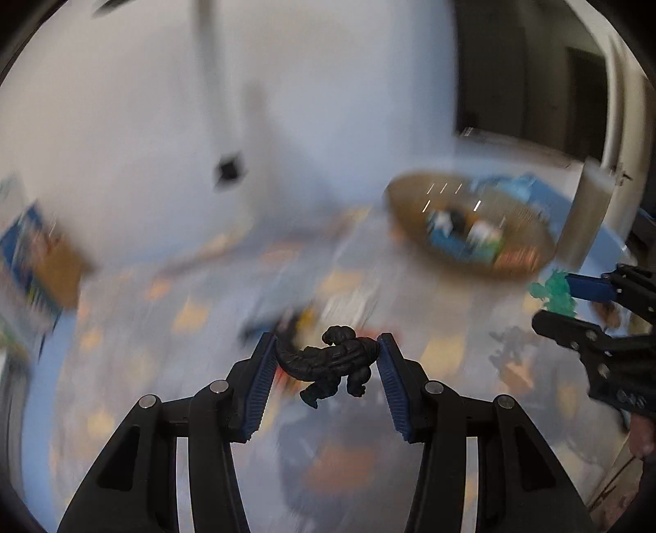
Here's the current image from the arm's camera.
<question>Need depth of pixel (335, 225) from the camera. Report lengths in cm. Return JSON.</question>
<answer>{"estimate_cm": 36.8}</answer>
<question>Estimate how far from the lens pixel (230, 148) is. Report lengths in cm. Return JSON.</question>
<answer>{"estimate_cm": 32.8}</answer>
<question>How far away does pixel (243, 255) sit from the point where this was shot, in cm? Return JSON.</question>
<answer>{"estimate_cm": 32.6}</answer>
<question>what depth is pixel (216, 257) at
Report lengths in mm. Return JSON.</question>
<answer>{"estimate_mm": 317}</answer>
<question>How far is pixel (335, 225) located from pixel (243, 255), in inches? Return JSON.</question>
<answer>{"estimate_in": 5.5}</answer>
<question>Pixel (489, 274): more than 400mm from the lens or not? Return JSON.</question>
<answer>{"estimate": false}</answer>
